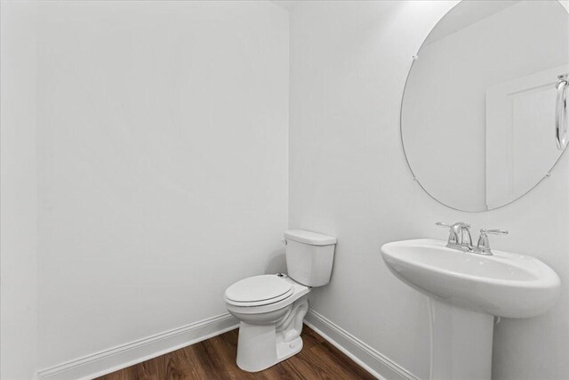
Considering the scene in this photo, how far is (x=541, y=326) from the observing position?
923 mm

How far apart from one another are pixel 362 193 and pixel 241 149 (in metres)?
0.91

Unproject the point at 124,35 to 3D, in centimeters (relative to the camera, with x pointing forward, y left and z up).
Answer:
(151, 90, 88)

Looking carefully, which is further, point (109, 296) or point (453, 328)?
point (109, 296)

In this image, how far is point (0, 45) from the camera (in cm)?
87

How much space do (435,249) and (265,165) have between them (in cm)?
132

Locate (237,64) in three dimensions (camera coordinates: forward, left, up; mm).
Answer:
(1914, 336, 902)

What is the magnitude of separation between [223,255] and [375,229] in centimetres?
105

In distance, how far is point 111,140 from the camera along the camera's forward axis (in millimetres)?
1479

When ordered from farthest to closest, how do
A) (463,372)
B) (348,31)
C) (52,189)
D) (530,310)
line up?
(348,31) → (52,189) → (463,372) → (530,310)

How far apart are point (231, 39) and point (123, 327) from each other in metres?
1.98

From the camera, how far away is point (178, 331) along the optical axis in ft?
5.59

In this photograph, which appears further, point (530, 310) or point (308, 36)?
point (308, 36)

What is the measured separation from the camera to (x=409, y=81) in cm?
131

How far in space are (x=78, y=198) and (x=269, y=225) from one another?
3.98ft

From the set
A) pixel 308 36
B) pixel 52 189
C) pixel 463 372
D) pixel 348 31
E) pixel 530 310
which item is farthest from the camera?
pixel 308 36

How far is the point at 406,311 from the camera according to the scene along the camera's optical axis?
1.32 meters

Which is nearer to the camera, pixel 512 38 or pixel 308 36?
pixel 512 38

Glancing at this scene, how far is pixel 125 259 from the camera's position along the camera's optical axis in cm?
154

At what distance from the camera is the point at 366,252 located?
1.53m

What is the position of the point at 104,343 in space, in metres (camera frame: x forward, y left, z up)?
(1.48, 1.00, -0.86)

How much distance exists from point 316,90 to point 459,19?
3.03 feet

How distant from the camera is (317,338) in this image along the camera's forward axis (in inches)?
71.4
